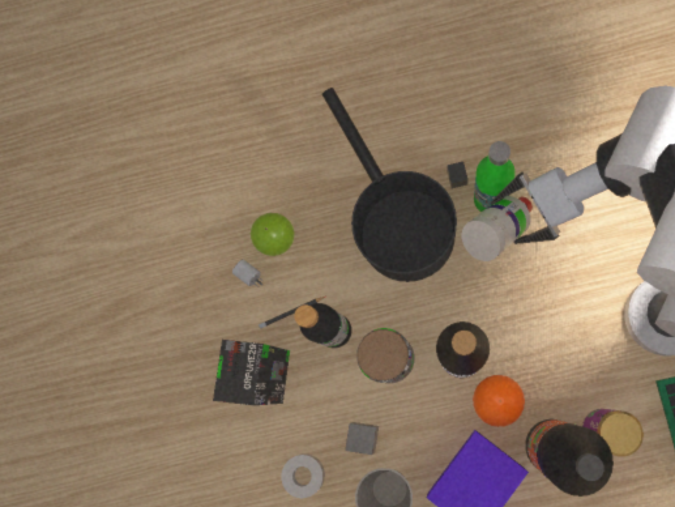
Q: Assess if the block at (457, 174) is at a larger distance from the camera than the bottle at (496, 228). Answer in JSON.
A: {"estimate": true}
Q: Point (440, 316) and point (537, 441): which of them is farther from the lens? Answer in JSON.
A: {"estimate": "point (440, 316)"}
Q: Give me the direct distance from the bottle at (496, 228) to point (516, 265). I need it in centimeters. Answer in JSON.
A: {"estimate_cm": 18.6}
